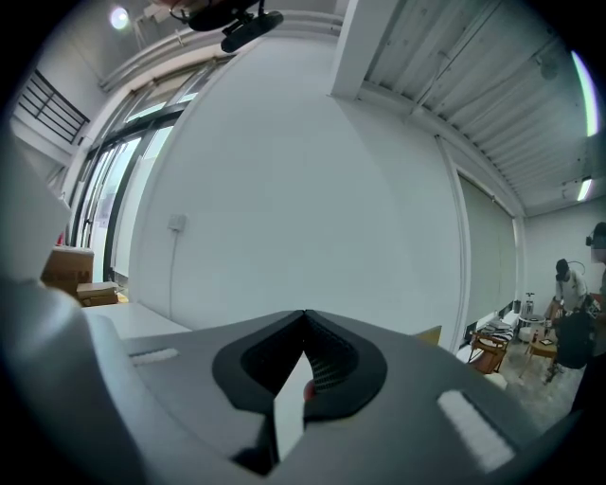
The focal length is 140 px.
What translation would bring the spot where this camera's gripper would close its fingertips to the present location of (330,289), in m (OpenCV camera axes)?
(0.125, 0.176, 0.534)

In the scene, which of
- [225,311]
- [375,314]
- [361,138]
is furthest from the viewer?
[361,138]

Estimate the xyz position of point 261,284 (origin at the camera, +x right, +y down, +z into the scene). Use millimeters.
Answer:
(-197, 201, 615)

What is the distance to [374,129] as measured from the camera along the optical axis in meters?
0.811

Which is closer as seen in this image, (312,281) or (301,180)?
(312,281)

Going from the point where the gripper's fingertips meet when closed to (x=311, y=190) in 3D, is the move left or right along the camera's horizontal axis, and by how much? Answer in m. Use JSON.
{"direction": "right", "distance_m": 0.040}

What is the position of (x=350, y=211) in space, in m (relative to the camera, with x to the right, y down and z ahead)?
(0.230, -0.145, 0.702)

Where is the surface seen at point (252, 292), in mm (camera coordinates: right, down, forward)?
(-240, 236, 606)

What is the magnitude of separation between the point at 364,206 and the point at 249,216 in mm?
582

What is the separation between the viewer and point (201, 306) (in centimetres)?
57.1

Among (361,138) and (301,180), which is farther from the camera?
(361,138)

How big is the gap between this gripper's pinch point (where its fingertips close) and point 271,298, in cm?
56.5

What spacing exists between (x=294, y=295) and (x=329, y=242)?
0.290m

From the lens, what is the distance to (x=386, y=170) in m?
0.767

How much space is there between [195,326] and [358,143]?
54.48 inches

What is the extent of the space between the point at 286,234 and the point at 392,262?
0.571m

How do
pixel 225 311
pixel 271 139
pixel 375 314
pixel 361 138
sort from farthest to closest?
1. pixel 361 138
2. pixel 271 139
3. pixel 375 314
4. pixel 225 311

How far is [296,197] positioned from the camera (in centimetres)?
68.3

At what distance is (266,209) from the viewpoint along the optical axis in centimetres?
66.2

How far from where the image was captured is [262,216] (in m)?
0.656

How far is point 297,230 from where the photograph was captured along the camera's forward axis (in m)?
0.663

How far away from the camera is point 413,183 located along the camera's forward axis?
0.783 meters

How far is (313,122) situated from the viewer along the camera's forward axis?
76.1 centimetres

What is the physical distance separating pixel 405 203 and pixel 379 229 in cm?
27.9

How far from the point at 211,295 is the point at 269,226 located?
1.413 ft

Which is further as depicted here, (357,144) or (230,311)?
(357,144)

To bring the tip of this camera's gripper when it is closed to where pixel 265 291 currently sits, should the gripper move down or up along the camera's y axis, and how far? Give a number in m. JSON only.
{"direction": "down", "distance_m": 0.177}
